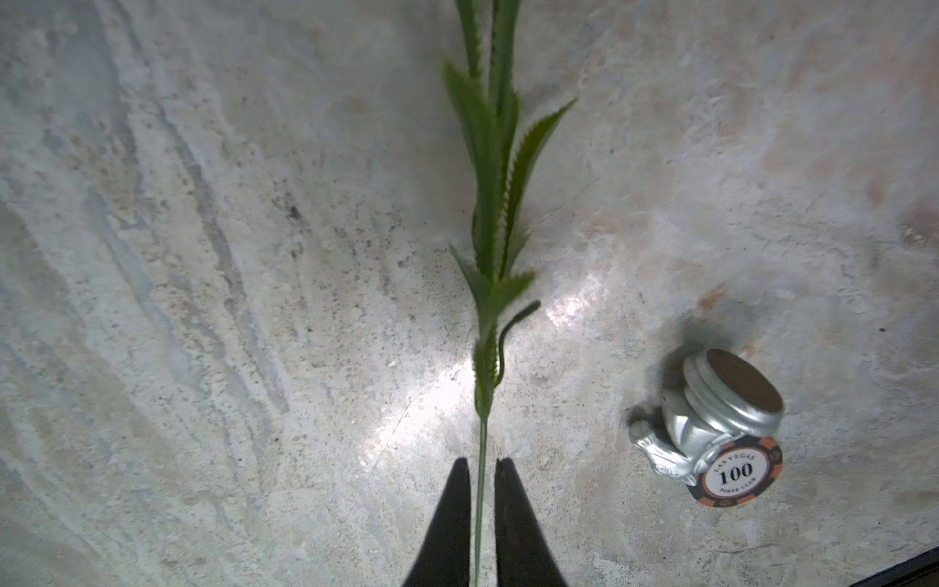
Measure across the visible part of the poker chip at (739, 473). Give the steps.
Physical size ≈ 3.9 cm
Edges: (711, 506), (770, 438)
Apparent size = √((770 - 711)² + (506 - 438)²) = 90 px
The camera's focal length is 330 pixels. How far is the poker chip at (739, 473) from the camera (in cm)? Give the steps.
Depth = focal length × physical size / apparent size = 330 × 3.9 / 90 = 14.3 cm
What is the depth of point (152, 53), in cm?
8.6
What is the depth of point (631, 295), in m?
0.115
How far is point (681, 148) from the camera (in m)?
0.099
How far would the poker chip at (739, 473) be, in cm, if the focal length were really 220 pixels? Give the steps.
Depth = focal length × physical size / apparent size = 220 × 3.9 / 90 = 9.5 cm
